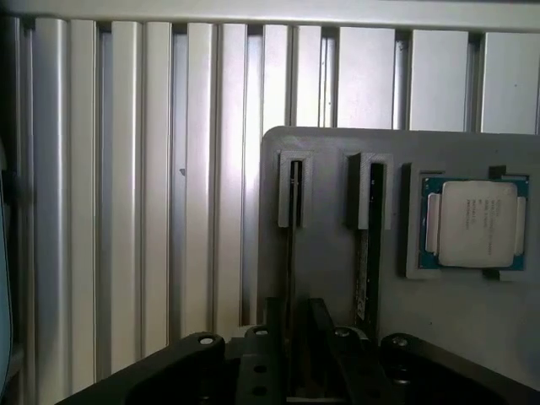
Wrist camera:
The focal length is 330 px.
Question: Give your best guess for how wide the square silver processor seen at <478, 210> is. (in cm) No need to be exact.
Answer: Just about 4 cm.

